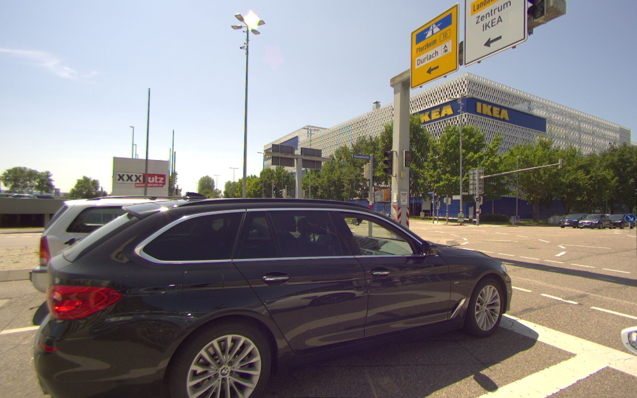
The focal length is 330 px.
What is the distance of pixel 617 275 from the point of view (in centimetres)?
683

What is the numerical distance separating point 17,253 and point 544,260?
43.8ft

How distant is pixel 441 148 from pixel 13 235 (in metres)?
50.4

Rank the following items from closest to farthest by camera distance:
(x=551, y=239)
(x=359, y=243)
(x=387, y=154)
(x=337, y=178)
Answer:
(x=359, y=243) < (x=387, y=154) < (x=551, y=239) < (x=337, y=178)

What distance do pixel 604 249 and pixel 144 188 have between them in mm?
35486

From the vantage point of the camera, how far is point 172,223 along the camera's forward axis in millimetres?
2199

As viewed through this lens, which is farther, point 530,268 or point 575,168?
point 575,168

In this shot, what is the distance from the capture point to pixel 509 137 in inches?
2978

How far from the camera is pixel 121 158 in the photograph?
107 feet

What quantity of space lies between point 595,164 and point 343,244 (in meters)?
80.3

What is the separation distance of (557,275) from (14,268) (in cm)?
1055

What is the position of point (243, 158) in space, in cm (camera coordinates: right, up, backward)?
(-551, 291, -2324)

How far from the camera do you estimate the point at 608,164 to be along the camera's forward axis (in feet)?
218

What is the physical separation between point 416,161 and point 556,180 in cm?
2112

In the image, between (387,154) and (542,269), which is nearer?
(542,269)

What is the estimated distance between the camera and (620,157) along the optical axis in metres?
66.4

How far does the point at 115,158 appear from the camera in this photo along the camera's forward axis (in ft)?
106

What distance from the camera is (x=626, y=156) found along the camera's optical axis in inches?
2741

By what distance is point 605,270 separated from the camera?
7445 mm

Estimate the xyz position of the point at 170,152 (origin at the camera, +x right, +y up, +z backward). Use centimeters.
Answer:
(-2028, 641, -4409)

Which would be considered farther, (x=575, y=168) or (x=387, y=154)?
(x=575, y=168)

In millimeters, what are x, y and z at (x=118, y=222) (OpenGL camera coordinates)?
(-1355, -136, -2182)

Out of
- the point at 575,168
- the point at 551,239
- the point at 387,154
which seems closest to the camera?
the point at 387,154
